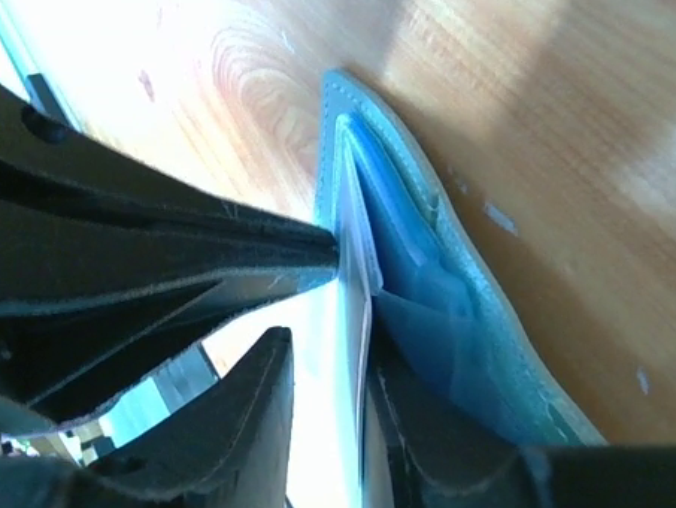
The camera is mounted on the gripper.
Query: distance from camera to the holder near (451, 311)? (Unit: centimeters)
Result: roughly 12.7 centimeters
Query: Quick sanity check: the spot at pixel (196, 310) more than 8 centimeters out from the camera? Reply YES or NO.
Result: YES
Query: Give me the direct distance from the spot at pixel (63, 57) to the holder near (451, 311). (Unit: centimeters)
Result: roughly 35.0 centimeters
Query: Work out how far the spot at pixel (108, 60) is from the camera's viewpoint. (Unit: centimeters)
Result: roughly 31.0 centimeters
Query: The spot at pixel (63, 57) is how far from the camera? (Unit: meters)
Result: roughly 0.390 meters
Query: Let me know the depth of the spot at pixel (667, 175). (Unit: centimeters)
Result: roughly 9.2 centimeters
